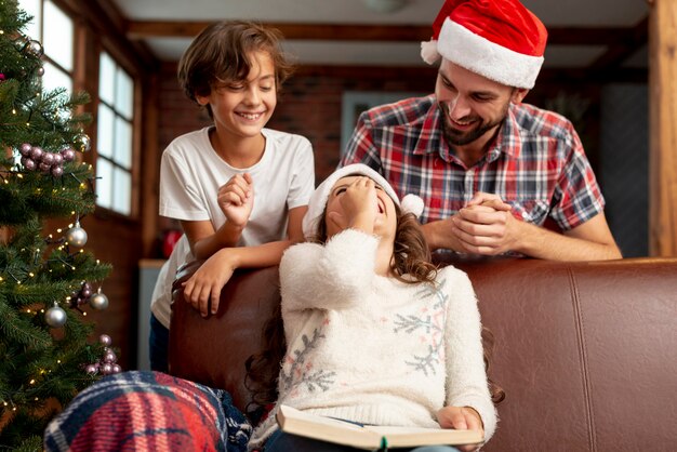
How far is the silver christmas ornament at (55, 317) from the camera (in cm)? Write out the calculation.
Endpoints: (55, 303), (55, 327)
True span ~ 5.6 cm
Apparent span = 327 - 303 = 24 px
Focal length ~ 780 px
Distance from the camera = focal length * true span / apparent span = 780 * 5.6 / 24 = 182.0 cm
